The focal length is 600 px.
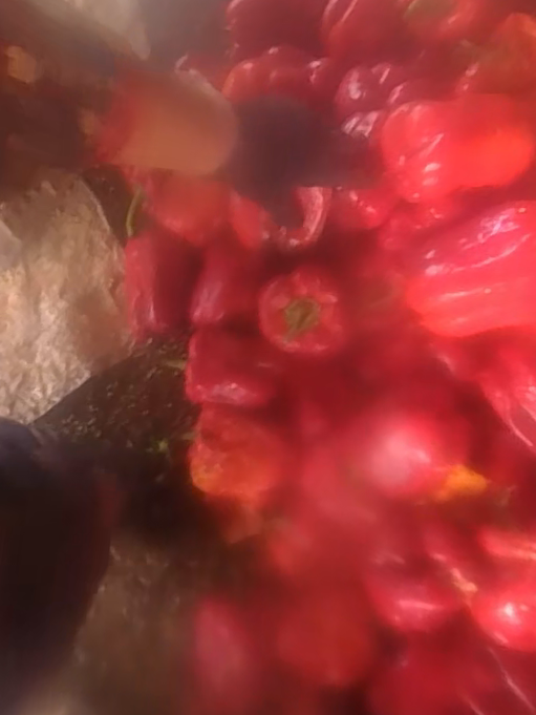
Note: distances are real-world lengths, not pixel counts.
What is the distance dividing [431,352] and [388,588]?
191 millimetres

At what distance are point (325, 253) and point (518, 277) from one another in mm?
169

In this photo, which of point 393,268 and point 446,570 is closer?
point 446,570

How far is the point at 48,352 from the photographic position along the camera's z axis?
0.612m

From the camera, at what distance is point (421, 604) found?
0.483m

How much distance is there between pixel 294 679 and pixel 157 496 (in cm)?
20.5

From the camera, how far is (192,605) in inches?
23.45

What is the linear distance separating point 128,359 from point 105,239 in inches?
5.26

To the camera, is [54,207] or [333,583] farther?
[54,207]

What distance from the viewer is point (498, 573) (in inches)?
18.29

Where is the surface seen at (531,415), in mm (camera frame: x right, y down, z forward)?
(204, 40, 502)

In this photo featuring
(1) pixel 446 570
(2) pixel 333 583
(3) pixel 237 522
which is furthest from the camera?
(3) pixel 237 522

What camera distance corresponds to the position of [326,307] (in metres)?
0.544

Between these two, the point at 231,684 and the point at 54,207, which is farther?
the point at 54,207

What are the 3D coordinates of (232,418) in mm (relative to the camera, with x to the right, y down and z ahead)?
(-36, 50, 555)

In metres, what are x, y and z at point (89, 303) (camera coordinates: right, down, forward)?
(-0.193, -0.061, 0.625)

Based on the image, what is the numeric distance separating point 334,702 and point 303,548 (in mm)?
116

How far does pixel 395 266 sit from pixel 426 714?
0.354 m

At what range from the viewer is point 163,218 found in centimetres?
56.1

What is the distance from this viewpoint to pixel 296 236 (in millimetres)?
556

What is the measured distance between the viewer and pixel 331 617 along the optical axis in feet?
1.761

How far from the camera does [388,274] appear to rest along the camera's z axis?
0.554 m

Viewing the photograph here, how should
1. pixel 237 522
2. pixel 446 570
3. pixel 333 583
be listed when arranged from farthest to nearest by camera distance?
pixel 237 522
pixel 333 583
pixel 446 570
